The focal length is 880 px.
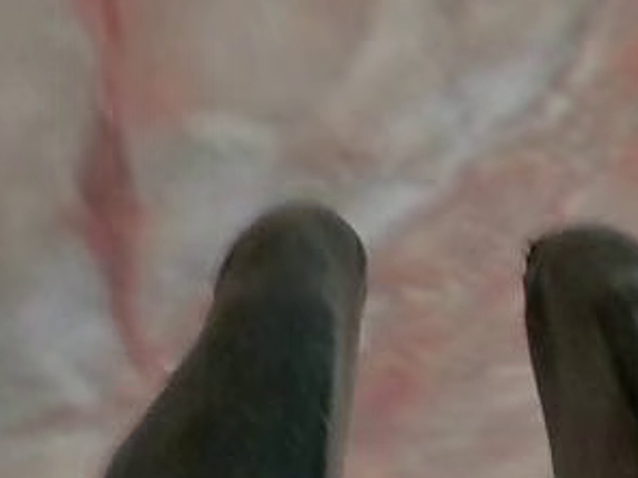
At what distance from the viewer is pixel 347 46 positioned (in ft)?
0.817

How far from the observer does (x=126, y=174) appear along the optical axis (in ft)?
0.807

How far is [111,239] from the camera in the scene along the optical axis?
0.869ft

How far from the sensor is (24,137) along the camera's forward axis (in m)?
0.228

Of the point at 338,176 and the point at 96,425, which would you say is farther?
the point at 96,425

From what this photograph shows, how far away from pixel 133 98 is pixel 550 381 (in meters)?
0.172

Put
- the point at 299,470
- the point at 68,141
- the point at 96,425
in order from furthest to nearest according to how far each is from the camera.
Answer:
the point at 96,425, the point at 68,141, the point at 299,470

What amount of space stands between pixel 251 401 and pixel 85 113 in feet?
0.589

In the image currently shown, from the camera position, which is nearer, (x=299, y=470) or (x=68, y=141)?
(x=299, y=470)

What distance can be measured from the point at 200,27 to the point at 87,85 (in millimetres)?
31

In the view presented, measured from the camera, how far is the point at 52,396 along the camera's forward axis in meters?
0.329

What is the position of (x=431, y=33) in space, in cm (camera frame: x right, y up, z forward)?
(3.3, 6.0, 25.4)

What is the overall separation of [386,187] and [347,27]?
6.5 centimetres

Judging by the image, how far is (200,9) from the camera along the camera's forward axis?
0.216 meters

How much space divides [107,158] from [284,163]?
5.6cm

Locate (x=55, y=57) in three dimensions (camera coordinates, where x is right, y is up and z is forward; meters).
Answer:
(-0.062, 0.043, 0.211)

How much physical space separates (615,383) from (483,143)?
0.229m

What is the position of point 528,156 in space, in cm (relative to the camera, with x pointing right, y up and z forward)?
(7.2, 2.8, 29.6)

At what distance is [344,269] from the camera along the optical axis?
0.287 feet

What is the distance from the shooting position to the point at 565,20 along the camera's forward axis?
244 mm

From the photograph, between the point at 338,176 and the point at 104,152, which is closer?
the point at 104,152

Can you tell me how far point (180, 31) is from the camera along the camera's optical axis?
22.2 centimetres

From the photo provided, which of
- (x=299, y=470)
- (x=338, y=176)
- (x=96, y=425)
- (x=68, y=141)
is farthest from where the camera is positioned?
(x=96, y=425)
